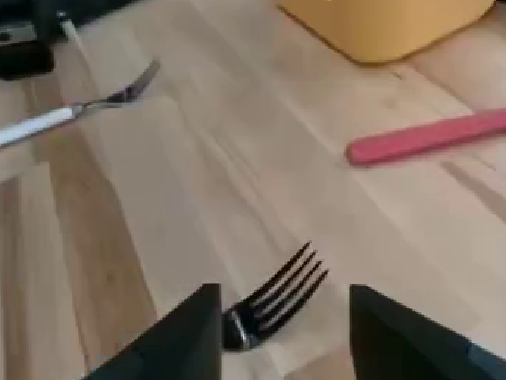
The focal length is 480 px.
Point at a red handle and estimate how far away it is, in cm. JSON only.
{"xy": [394, 145], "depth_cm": 28.4}
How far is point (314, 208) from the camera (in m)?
0.275
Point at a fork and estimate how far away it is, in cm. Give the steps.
Location: (261, 314)
Edges: (259, 287), (287, 320)
Size in pixels = sqrt((287 - 259)**2 + (320 - 287)**2) = 43 px
True size ~ 2.3 cm
Distance = focal length * true size / size in pixels = 480 * 2.3 / 43 = 25.7 cm
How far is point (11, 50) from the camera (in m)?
0.255
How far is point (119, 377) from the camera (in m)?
0.063
